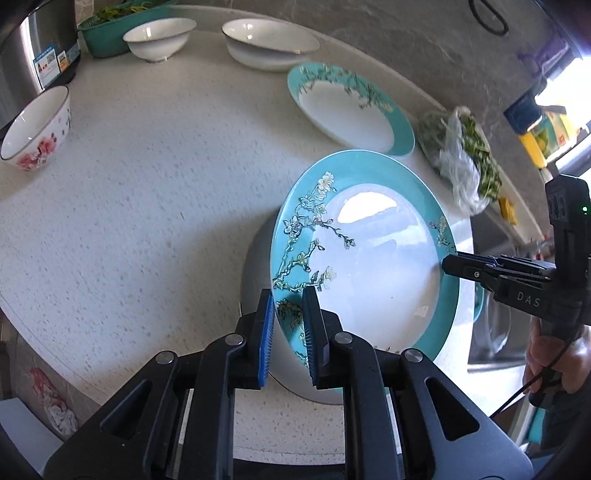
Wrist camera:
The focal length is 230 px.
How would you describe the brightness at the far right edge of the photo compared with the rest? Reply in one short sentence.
A patch at the upper right edge is blown out to white, while most of the scene is evenly lit.
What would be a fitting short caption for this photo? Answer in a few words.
Gripper reaching for a floral plate on a kitchen counter
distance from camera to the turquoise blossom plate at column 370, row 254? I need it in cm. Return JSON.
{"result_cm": 15.7}
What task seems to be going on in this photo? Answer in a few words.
Picking up or handling dishes with grippers
